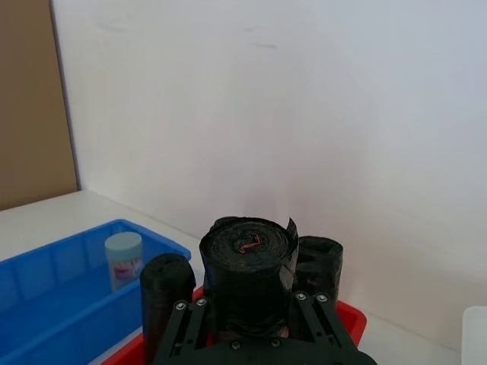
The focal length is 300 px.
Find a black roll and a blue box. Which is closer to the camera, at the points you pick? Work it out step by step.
Black roll: at (249, 254), depth ≈ 13.0 cm
Blue box: at (81, 327), depth ≈ 30.7 cm
Compare the depths: 13.0 < 30.7
Closer to the camera: black roll
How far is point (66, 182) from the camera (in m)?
0.797
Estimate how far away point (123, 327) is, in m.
0.358
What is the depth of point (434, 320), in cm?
37.0
